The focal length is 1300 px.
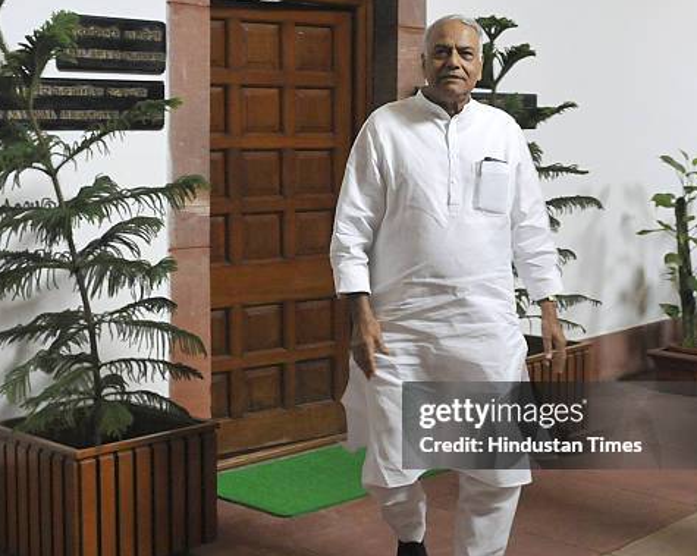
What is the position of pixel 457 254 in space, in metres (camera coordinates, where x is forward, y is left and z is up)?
(3.59, -0.30, 0.06)

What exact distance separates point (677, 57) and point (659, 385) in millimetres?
1956

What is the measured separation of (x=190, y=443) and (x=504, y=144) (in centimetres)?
137

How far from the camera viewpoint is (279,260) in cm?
549

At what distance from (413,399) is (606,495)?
1684 mm

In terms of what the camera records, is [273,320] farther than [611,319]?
No

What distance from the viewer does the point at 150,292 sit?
464 centimetres

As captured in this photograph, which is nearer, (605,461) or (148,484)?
(148,484)

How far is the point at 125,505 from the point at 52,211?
3.00 ft

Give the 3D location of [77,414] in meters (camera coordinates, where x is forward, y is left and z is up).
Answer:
(4.13, 0.87, -0.44)

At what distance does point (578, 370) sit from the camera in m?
5.82

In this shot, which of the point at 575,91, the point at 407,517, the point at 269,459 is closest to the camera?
the point at 407,517

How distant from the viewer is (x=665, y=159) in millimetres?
7242

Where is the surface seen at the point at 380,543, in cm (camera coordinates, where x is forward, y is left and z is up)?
(438, -11, -90)

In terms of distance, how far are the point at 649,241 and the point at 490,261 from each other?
407cm

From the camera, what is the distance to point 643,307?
7.48m

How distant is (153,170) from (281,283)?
1008mm

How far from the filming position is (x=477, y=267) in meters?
3.61

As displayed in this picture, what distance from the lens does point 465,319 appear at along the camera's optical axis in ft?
11.8

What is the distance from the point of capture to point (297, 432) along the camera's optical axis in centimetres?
564

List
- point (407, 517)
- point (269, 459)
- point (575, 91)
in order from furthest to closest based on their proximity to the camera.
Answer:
point (575, 91)
point (269, 459)
point (407, 517)

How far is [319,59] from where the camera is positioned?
5606 millimetres
